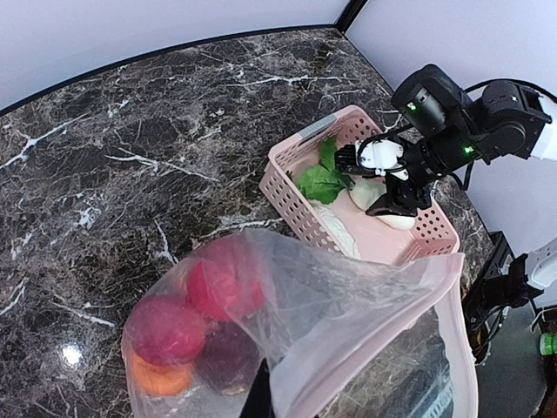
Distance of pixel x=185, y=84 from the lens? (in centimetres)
46.2 centimetres.
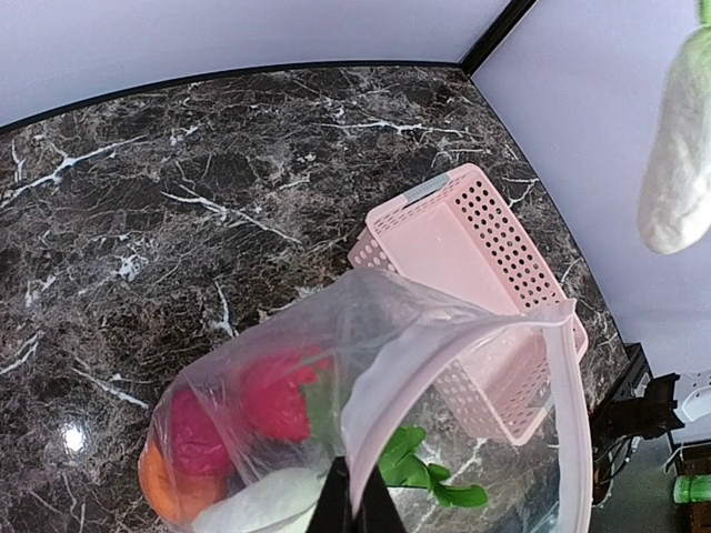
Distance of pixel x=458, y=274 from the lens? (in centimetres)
49.4 centimetres.
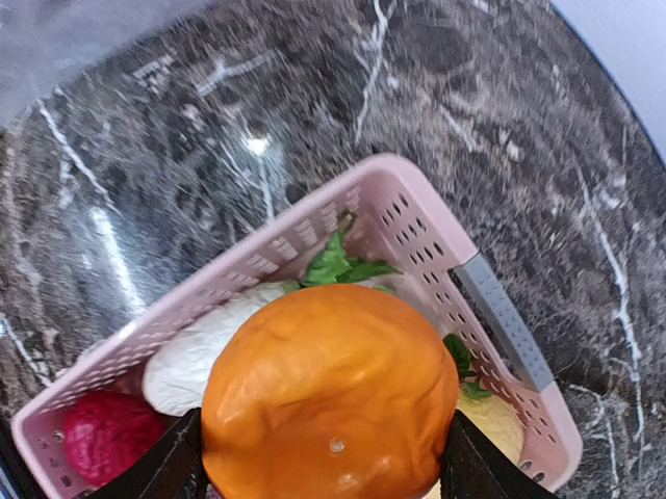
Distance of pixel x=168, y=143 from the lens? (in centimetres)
25.3 centimetres.
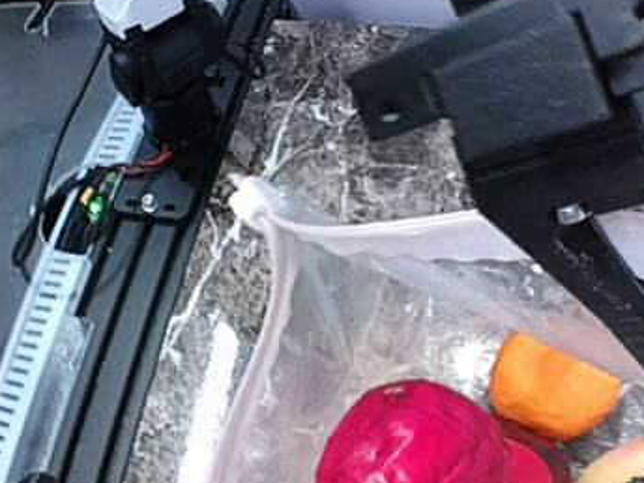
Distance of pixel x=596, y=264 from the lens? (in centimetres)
12.8 centimetres.
